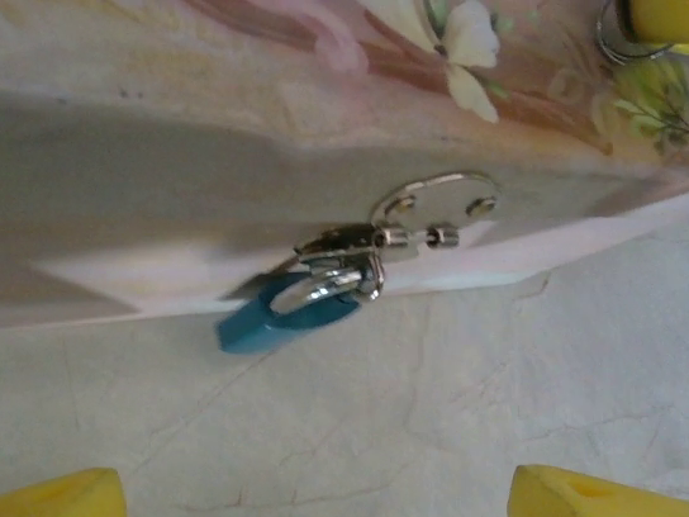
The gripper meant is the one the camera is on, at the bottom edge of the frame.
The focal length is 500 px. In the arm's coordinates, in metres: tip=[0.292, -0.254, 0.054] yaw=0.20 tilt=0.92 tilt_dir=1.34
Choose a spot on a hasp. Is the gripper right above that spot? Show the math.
Hasp: at (427, 218)
Going straight down, the gripper lands at: (244, 493)
Offset right in the image: about -0.001 m
Offset up in the image: about 0.039 m
Image right, in the arm's axes = (cos(yaw), sin(yaw)) = (cos(0.20), sin(0.20)) = (0.980, 0.199)
Image up, in the arm's axes = (-sin(yaw), cos(yaw)) = (-0.199, 0.980)
Move = offset right * image right + offset up * image up = -0.001 * (0.980, 0.199) + 0.039 * (-0.199, 0.980) = (-0.009, 0.038) m
New position = tip + move = (0.292, -0.254) + (-0.009, 0.038) = (0.283, -0.216) m
Length of the move = sqrt((-0.009)^2 + 0.038^2) = 0.039 m
Lined up (within 0.02 m)? 0.039 >= 0.02, so no
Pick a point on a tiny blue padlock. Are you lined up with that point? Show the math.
Tiny blue padlock: at (259, 325)
Going straight down, the gripper lands at: (244, 493)
Offset right in the image: about -0.011 m, ignoring height (the point only appears right of the landing spot because of the viewpoint)
Offset up in the image: about 0.032 m
Image right, in the arm's axes = (cos(yaw), sin(yaw)) = (cos(0.20), sin(0.20)) = (0.980, 0.199)
Image up, in the arm's axes = (-sin(yaw), cos(yaw)) = (-0.199, 0.980)
Move = offset right * image right + offset up * image up = -0.011 * (0.980, 0.199) + 0.032 * (-0.199, 0.980) = (-0.017, 0.029) m
New position = tip + move = (0.292, -0.254) + (-0.017, 0.029) = (0.275, -0.225) m
Length of the move = sqrt((-0.017)^2 + 0.029^2) = 0.034 m
Lined up (within 0.02 m)? 0.034 >= 0.02, so no
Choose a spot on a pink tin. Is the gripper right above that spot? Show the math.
Pink tin: at (142, 190)
Going straight down, the gripper lands at: (244, 493)
Offset right in the image: about -0.043 m
Offset up in the image: about 0.031 m
Image right, in the arm's axes = (cos(yaw), sin(yaw)) = (cos(0.20), sin(0.20)) = (0.980, 0.199)
Image up, in the arm's axes = (-sin(yaw), cos(yaw)) = (-0.199, 0.980)
Move = offset right * image right + offset up * image up = -0.043 * (0.980, 0.199) + 0.031 * (-0.199, 0.980) = (-0.048, 0.022) m
New position = tip + move = (0.292, -0.254) + (-0.048, 0.022) = (0.244, -0.232) m
Length of the move = sqrt((-0.048)^2 + 0.022^2) = 0.053 m
Lined up (within 0.02 m)? 0.053 >= 0.02, so no
